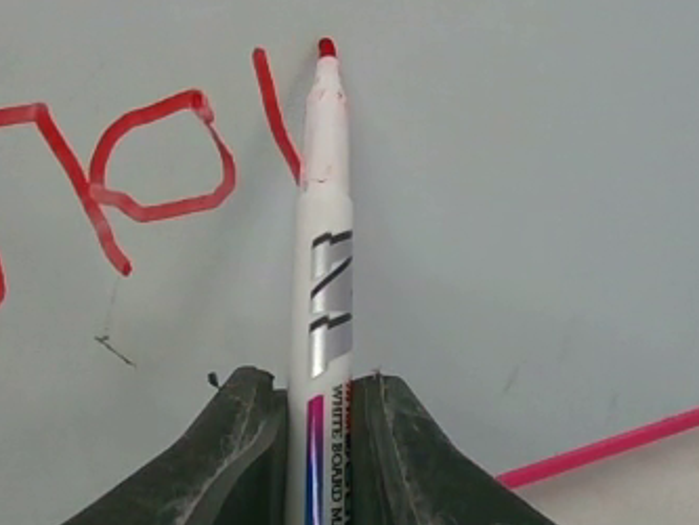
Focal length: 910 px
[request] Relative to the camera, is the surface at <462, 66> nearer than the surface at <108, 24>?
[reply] no
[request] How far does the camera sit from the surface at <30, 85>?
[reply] 15.7 centimeters
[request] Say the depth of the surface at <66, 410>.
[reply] 18.4 centimeters
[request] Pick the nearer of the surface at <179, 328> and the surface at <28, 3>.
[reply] the surface at <28, 3>
